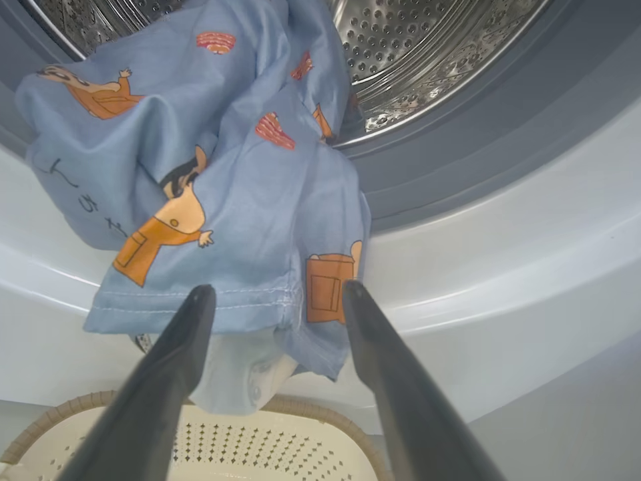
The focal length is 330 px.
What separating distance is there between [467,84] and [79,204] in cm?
19.9

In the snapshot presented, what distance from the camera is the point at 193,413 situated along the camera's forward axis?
0.269 m

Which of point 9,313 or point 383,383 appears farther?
point 9,313

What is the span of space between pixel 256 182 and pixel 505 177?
11.3 centimetres

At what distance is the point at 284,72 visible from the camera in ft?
0.544

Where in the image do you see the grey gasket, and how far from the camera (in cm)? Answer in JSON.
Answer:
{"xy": [462, 146], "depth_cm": 15.7}

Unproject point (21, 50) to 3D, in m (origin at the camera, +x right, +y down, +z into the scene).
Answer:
(-0.140, -0.090, 0.130)

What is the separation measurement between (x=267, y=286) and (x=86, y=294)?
0.131 m

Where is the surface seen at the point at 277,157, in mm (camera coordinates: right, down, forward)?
(-18, -34, 132)

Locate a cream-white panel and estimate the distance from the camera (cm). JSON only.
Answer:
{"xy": [66, 357], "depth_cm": 21.8}

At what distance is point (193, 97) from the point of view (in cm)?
11.5

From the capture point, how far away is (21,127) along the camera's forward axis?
0.121 m

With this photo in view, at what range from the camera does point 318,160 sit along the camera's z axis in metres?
0.147

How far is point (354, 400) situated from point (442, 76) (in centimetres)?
37.4

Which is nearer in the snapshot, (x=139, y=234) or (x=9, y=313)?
(x=139, y=234)

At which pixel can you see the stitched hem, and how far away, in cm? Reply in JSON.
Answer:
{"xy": [246, 309], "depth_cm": 12.7}

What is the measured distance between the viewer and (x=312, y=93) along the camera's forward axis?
6.87 inches

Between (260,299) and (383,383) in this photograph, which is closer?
(383,383)

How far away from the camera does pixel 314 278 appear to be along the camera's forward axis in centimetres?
15.8

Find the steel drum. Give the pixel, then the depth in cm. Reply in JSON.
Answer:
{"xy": [429, 54], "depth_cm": 41.0}

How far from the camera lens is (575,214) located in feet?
0.558
